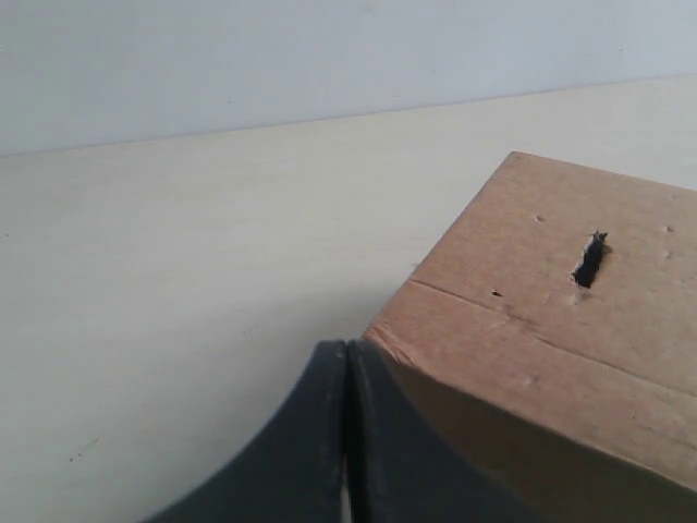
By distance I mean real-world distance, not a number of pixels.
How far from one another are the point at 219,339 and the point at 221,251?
0.335 feet

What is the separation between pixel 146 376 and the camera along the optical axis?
0.35m

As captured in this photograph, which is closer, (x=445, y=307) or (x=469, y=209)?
(x=445, y=307)

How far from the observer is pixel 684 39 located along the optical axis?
0.68 m

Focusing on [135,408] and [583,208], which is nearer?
[583,208]

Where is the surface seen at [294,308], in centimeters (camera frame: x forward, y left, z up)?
(39.2, 3.8, -5.2)

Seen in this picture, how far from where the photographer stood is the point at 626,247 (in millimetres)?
248

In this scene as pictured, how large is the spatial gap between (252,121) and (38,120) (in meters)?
0.23

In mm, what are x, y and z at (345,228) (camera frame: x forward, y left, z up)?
(470, 1, 8)

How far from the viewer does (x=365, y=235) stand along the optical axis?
45.9cm

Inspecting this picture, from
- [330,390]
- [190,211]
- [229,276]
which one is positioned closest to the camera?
[330,390]

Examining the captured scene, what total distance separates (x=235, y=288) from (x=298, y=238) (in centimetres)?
7.6

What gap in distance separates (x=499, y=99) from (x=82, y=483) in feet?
1.94

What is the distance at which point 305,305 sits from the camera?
1.289ft

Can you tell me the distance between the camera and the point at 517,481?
19.5 centimetres

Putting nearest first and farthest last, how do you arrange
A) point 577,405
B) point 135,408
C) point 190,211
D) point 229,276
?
point 577,405 → point 135,408 → point 229,276 → point 190,211

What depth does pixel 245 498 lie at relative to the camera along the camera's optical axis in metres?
0.06

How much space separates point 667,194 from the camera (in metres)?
0.28

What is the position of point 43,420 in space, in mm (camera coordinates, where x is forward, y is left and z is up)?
(326, 182, -110)

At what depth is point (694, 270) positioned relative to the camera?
234mm

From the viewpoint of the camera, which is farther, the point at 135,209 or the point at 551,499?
the point at 135,209

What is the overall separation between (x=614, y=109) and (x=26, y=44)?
0.65 meters

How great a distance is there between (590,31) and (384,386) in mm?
683
